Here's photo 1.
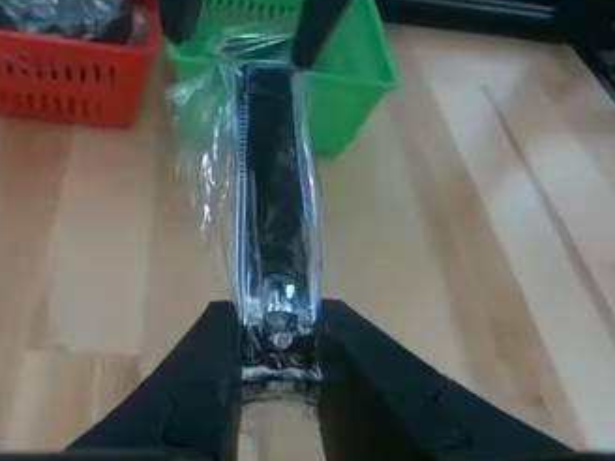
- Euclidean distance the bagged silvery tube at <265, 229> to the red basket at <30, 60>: 22 cm
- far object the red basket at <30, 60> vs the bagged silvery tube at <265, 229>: the red basket
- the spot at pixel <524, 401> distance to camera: 26 cm
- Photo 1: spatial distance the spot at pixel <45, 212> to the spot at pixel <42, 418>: 10 cm
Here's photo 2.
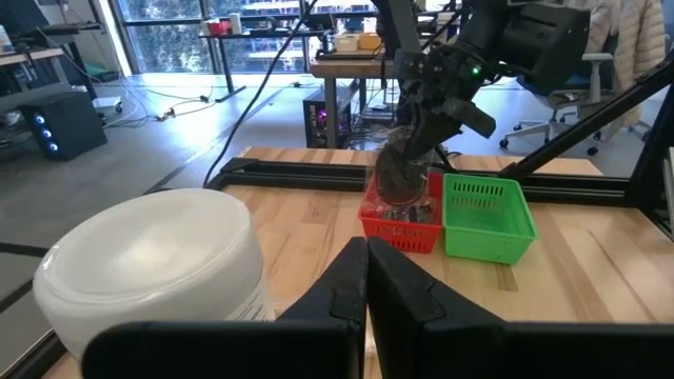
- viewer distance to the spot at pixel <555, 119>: 264 cm
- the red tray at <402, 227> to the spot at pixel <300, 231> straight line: 17 cm
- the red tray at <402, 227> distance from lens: 46 cm
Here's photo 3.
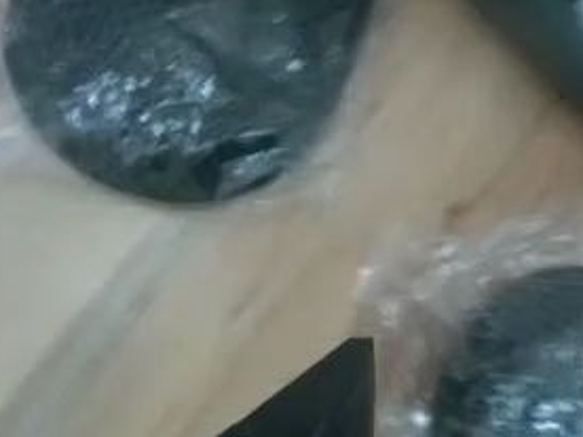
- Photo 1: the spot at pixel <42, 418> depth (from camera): 20 cm
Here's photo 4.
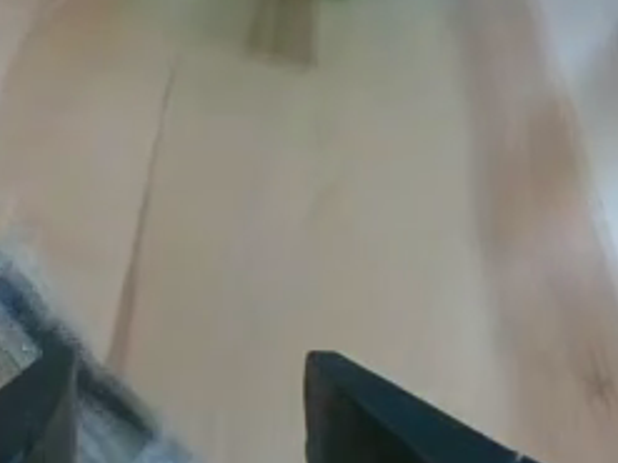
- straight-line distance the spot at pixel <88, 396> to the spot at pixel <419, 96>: 16 cm
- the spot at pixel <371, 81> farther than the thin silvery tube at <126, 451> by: 12 cm
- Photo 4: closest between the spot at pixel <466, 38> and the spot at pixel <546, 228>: the spot at pixel <546, 228>
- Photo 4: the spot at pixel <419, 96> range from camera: 27 cm
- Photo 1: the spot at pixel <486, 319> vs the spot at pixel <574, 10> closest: the spot at pixel <486, 319>
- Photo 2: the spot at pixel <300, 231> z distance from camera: 54 cm
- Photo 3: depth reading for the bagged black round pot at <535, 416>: 15 cm
